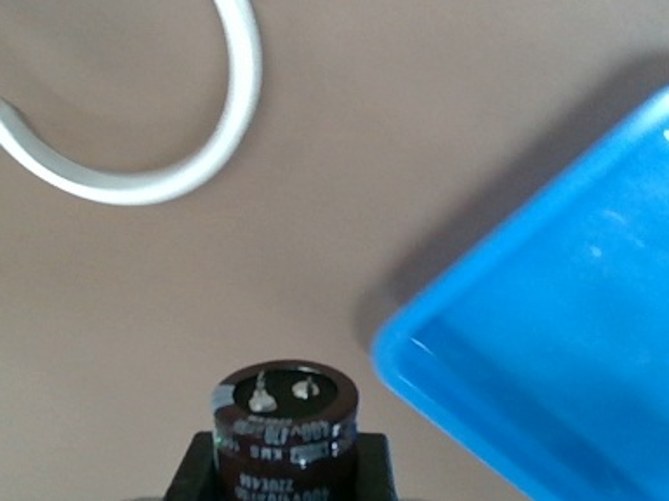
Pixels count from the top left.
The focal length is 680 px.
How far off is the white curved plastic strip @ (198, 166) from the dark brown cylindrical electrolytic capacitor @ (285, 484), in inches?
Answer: 10.7 inches
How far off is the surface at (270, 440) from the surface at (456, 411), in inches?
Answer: 13.3 inches
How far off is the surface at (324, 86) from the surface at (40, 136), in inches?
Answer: 6.9 inches
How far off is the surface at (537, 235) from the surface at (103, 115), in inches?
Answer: 10.6 inches
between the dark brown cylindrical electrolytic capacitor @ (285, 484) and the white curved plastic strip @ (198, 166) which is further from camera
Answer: the white curved plastic strip
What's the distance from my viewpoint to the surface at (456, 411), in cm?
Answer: 44.7 centimeters
